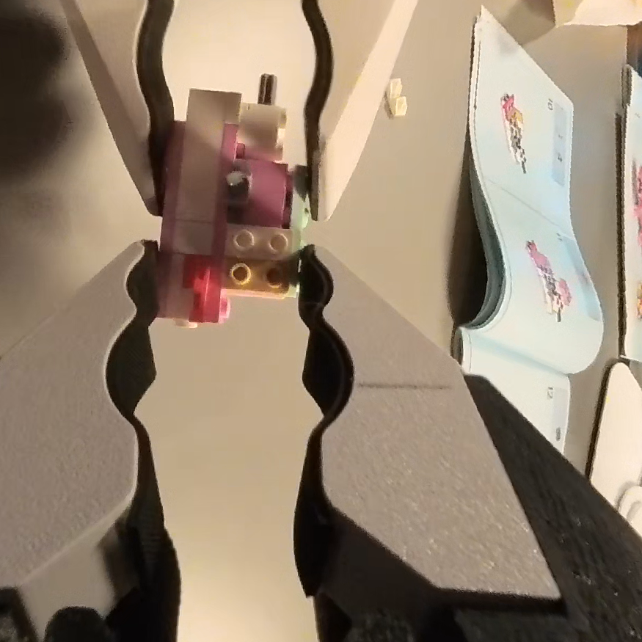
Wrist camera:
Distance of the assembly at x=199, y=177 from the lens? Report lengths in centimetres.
13.9
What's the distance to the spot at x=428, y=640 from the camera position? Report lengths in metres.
0.069
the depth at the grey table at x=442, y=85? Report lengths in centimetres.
31.6
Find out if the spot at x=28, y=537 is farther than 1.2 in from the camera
yes
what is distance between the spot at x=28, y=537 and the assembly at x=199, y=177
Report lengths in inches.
3.8
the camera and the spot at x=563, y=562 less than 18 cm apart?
yes
